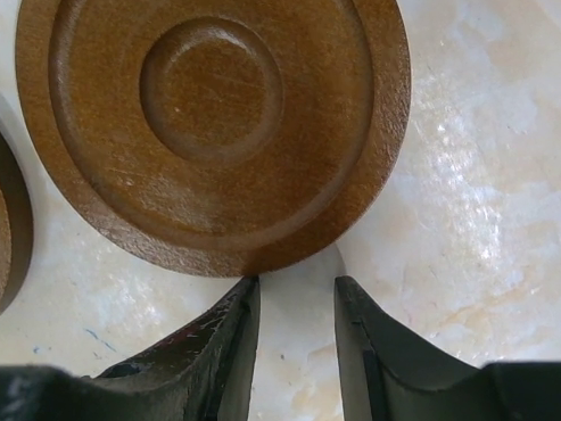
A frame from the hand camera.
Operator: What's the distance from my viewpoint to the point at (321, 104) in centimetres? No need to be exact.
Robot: 12 centimeters, roughly.
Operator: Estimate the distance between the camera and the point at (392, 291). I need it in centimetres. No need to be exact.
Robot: About 15 centimeters.
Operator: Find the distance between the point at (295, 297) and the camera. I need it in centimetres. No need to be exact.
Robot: 15 centimeters from the camera.
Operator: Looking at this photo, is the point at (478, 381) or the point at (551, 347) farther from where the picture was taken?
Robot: That's the point at (551, 347).
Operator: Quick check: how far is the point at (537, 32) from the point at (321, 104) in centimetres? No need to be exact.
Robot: They're about 6 centimeters apart.
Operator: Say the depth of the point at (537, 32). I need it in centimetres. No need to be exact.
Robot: It's roughly 12 centimeters from the lens.
